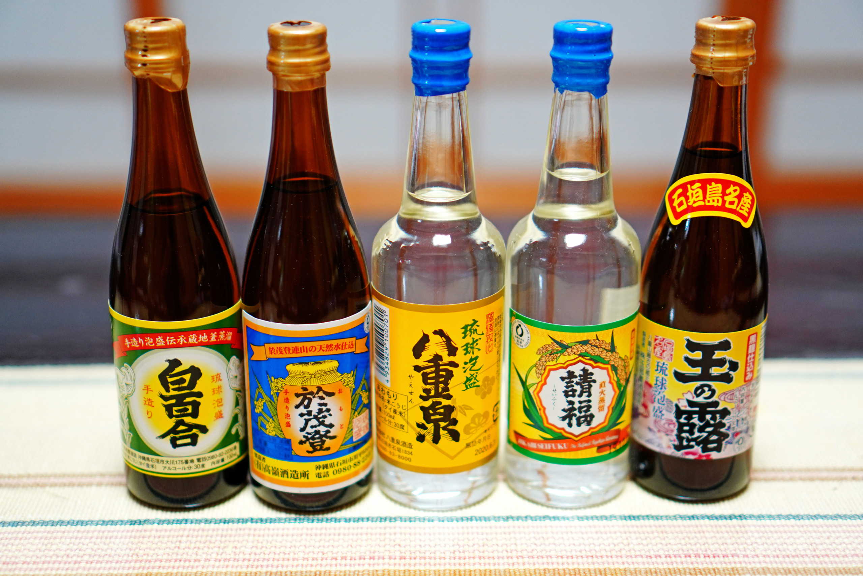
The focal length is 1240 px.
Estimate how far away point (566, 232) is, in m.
0.406
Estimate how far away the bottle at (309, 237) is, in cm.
42.6
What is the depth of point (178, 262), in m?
0.406
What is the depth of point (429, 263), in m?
0.405
